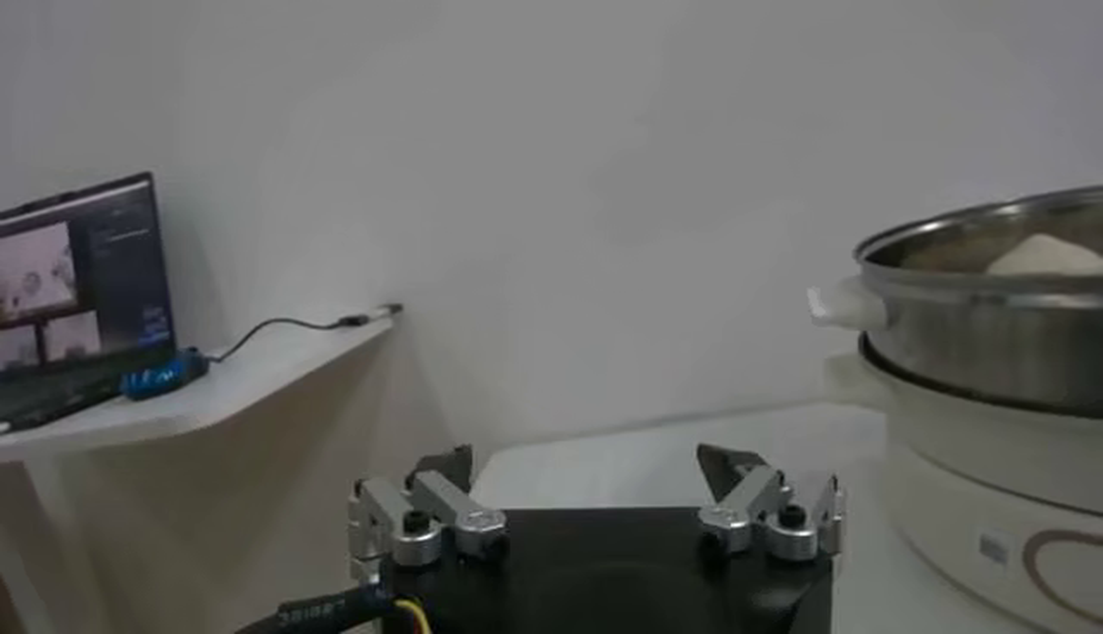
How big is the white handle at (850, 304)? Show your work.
True span ≈ 4.9 cm
Edges: (809, 304), (884, 304)
Span in pixels = 884 - 809 = 75 px
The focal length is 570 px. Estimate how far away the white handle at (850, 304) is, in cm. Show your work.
Depth = focal length · true span / span in pixels = 570 · 4.9 / 75 = 37.2 cm
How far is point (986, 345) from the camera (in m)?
0.302
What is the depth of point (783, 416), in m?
0.676
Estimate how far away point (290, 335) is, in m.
0.724
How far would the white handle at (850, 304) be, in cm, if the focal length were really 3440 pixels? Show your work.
Depth = focal length · true span / span in pixels = 3440 · 4.9 / 75 = 224.7 cm
